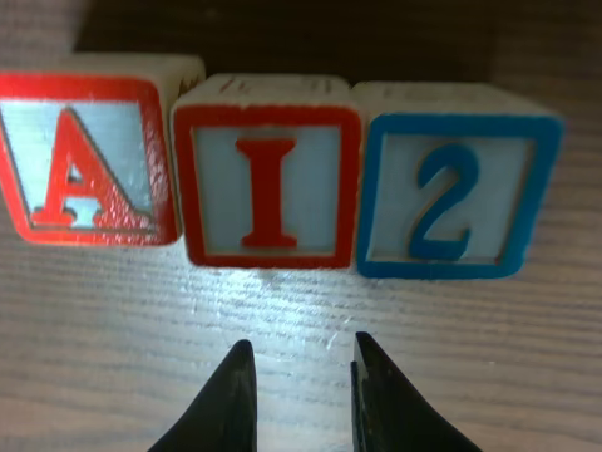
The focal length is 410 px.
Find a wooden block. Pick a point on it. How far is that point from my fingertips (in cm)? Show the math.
Where the fingertips would meet: pixel (292, 373), depth ~ 9.5 cm
Wooden block: pixel (267, 127), depth ~ 6.0 cm
Forward = object depth - fingertip depth = 6.0 - 9.5 = -3.5 cm
Right of the fingertips ~ -0.4 cm
Down from the fingertips ~ -4.9 cm
Total distance = sqrt(forward**2 + right**2 + down**2) = sqrt((-3.5)**2 + (-0.4)**2 + (-4.9)**2) = 6.0 cm
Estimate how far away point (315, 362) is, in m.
0.121
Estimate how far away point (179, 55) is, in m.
0.082
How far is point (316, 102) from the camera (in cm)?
6.1
